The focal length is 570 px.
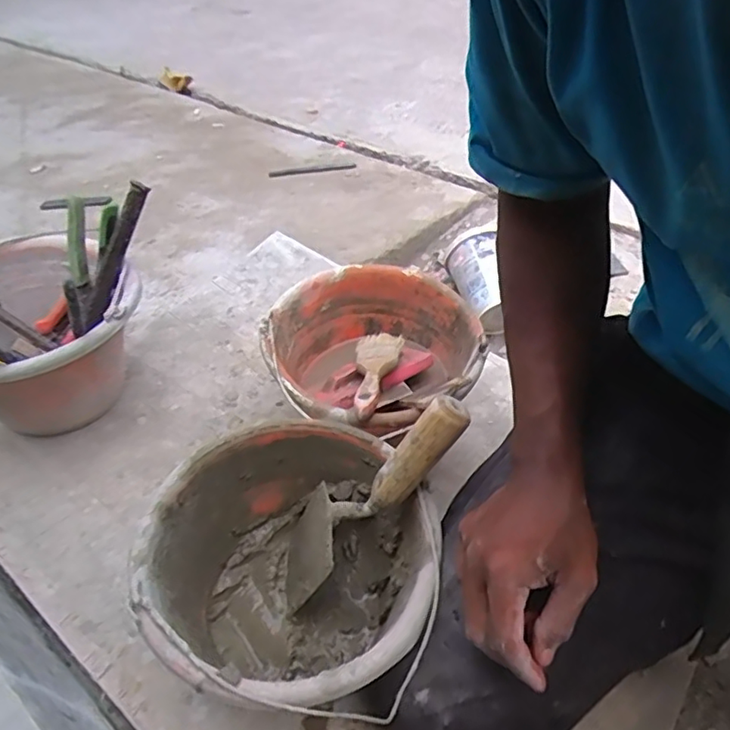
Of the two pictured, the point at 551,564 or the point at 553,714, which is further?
the point at 553,714

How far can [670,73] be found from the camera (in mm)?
224

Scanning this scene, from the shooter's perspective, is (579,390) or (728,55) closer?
(728,55)

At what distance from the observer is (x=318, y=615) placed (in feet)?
1.778

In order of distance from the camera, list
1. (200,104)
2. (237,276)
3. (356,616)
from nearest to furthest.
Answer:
(356,616)
(237,276)
(200,104)

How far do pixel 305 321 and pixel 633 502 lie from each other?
42.9 cm

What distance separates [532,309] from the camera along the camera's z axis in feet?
1.380

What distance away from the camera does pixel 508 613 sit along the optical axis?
0.346m

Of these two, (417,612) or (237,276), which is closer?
(417,612)

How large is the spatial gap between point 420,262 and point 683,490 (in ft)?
2.504

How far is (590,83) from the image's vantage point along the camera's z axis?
25.5 centimetres

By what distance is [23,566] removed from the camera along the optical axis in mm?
578

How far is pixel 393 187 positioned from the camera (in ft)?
3.978

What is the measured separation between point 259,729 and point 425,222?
0.866 meters

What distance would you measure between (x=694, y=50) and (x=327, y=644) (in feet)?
1.682

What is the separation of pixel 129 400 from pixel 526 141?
0.589 m

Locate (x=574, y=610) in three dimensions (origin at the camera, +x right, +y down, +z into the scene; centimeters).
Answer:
(13.3, 15.5, 35.5)

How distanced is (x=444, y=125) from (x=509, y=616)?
128.4cm

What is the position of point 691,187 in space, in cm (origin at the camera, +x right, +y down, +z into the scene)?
(14.8, -8.1, 25.6)

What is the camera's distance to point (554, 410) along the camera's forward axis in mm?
388

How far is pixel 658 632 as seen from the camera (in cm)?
39.5

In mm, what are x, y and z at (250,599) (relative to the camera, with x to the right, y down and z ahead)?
(-113, 230, 556)

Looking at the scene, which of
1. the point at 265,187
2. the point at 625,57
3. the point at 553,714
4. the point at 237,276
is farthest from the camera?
the point at 265,187
